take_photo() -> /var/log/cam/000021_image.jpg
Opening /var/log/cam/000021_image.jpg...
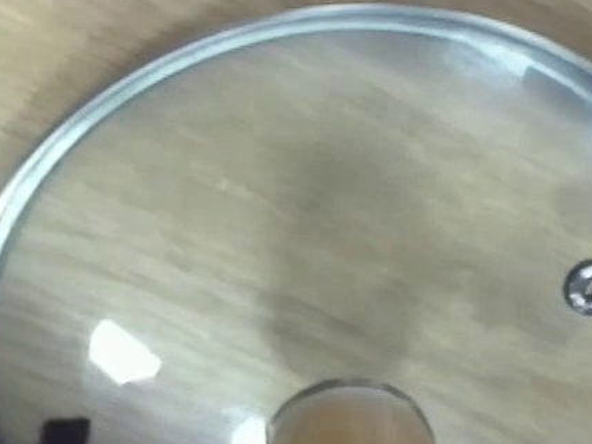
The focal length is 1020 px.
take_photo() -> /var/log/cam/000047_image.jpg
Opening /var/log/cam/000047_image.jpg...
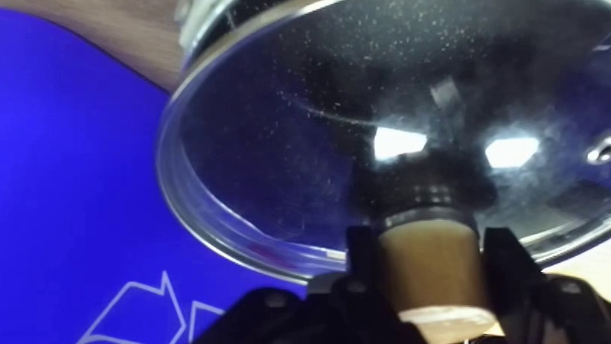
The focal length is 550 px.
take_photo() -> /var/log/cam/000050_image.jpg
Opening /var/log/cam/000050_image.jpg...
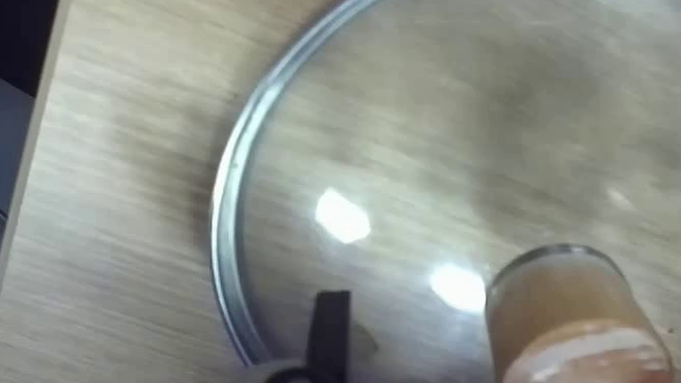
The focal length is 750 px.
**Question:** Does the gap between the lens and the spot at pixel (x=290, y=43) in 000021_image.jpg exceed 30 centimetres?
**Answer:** No

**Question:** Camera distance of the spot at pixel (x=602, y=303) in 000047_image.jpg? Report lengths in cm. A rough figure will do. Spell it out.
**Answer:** Twelve centimetres

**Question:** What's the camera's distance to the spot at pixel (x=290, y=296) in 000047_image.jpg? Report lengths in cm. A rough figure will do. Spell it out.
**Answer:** Twelve centimetres

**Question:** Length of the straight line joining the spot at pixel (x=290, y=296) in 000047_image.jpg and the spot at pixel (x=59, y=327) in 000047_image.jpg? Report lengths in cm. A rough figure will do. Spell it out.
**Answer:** Nine centimetres

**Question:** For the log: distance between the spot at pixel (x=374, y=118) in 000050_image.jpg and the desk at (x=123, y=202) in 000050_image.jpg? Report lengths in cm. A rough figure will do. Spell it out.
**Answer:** Seven centimetres

